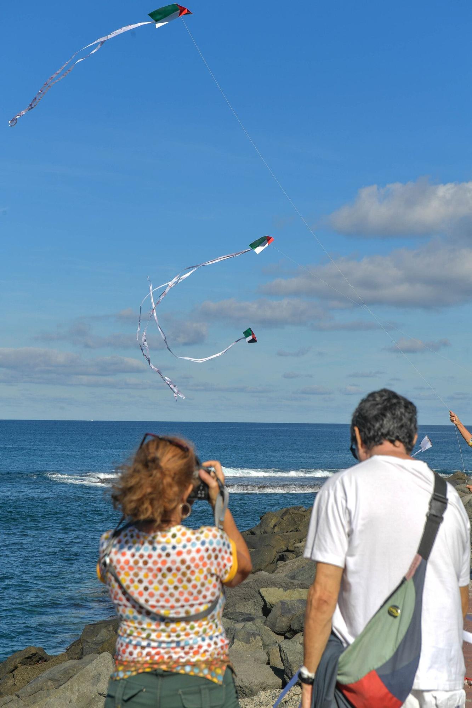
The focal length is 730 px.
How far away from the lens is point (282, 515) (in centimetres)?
2678

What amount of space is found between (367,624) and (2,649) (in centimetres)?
1323

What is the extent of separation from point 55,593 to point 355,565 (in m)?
17.1

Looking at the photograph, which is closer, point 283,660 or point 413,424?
point 413,424

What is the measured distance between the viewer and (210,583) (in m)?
2.53

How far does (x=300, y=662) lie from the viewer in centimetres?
704

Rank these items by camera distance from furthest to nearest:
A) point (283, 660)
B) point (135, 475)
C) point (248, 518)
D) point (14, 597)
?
point (248, 518), point (14, 597), point (283, 660), point (135, 475)

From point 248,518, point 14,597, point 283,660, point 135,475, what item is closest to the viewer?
point 135,475

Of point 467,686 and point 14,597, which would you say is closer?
point 467,686

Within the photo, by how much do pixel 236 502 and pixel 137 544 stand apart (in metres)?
36.8

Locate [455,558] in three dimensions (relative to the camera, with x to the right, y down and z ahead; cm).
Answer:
(82, 76, 270)

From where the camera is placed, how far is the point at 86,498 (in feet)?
129

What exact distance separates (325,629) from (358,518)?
1.45ft

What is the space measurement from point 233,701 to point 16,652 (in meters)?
11.1

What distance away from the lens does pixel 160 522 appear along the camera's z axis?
2557 millimetres

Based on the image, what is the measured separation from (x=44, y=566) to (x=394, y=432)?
20.2m

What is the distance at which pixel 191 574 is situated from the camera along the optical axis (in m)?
2.51

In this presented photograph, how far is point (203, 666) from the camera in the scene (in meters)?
2.51

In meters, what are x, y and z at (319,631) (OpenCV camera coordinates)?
(0.31, 1.02, 2.69)

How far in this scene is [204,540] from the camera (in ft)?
8.33

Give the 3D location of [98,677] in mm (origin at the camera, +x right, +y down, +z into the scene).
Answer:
(-1657, 3906, 8789)

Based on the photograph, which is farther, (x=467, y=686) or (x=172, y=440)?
(x=467, y=686)

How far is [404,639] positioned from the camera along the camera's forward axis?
2.58m
